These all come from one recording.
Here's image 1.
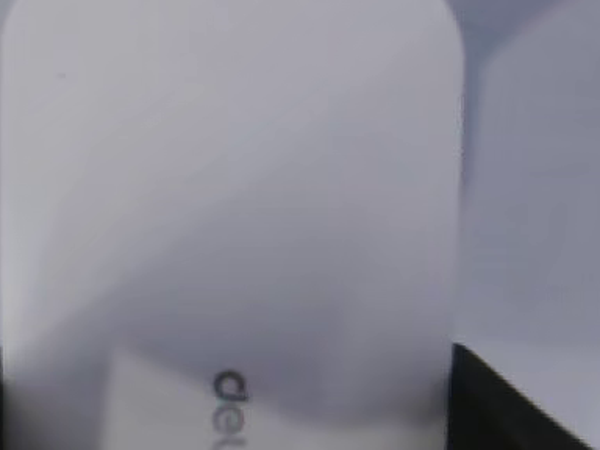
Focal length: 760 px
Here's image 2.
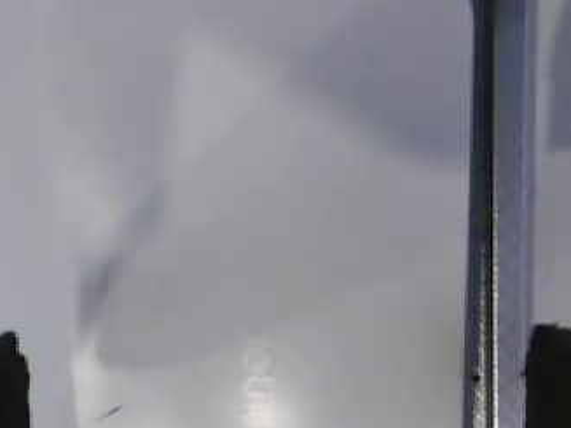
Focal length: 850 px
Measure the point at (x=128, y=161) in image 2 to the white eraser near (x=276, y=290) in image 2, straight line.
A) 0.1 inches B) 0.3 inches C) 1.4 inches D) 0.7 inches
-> C
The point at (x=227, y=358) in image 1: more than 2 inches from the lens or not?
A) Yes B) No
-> A
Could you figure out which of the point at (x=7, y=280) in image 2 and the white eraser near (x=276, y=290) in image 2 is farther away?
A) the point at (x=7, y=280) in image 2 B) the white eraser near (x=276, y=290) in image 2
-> A
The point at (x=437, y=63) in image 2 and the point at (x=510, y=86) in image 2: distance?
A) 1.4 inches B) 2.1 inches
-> A
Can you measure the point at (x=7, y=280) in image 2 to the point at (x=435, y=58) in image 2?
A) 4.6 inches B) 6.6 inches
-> A
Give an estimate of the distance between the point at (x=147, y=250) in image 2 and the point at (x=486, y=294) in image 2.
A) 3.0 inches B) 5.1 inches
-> A
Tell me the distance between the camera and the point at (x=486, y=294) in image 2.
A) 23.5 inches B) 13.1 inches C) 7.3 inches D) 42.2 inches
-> C
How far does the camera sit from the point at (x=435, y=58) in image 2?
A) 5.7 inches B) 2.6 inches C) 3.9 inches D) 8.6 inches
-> A
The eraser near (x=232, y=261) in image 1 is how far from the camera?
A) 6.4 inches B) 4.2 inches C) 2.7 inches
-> B
